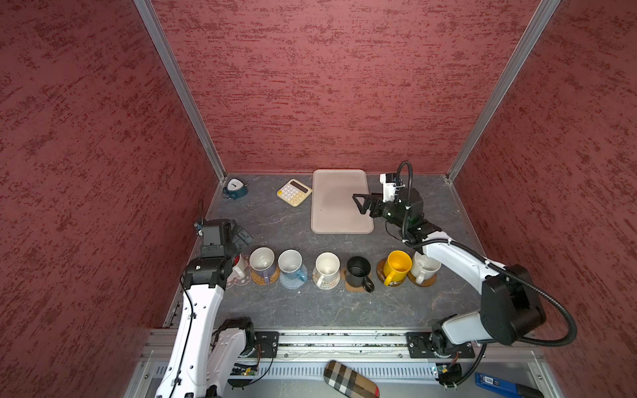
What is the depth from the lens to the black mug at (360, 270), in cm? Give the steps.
Real span ~ 10.6 cm
Edge pixels: (360, 256), (360, 285)
Span in the image = 285 - 256 = 29 px
Focal length ~ 240 px
Depth = focal length * real span / span in the image = 240 * 10.6 / 29 = 87.7 cm
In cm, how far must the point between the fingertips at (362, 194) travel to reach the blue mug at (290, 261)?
36.3
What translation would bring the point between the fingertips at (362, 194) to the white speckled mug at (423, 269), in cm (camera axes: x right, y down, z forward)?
20.1, 25.3, -2.6
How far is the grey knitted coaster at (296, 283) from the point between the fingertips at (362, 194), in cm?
40.7
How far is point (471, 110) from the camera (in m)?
0.99
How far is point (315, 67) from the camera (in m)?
0.85
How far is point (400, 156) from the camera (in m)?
1.18
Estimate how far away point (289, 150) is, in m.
1.16
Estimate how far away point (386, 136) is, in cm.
108.5
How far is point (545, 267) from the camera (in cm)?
73.8
